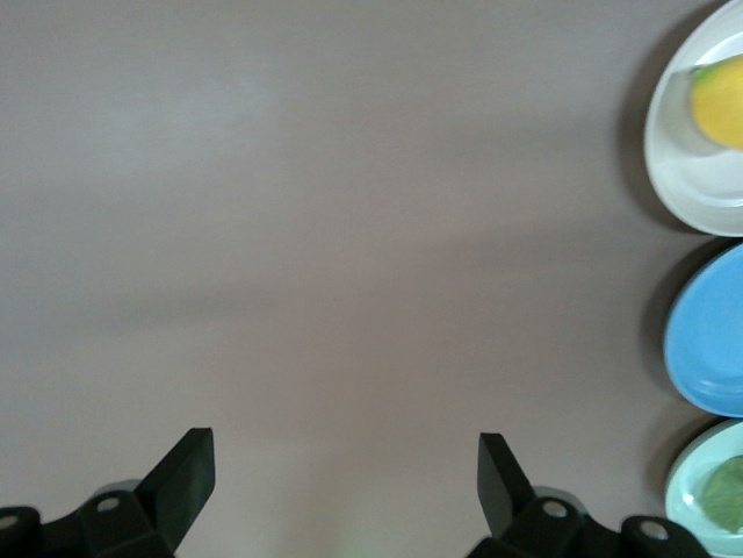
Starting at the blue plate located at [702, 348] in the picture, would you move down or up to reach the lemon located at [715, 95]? Up
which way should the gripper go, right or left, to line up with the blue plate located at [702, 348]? Right
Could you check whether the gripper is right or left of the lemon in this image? Left
